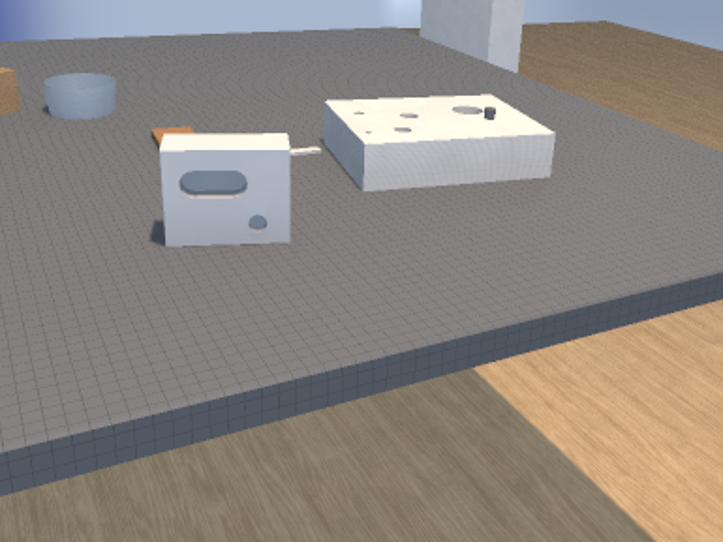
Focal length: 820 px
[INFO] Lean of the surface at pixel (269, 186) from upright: 0 degrees
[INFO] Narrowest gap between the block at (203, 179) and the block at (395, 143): 10 cm
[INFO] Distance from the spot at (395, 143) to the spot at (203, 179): 20 cm
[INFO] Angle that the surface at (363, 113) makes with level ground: 0 degrees
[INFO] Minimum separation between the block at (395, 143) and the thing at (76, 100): 26 cm
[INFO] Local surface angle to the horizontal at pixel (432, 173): 90 degrees
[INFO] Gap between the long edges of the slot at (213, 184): 2 cm
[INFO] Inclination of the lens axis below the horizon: 27 degrees
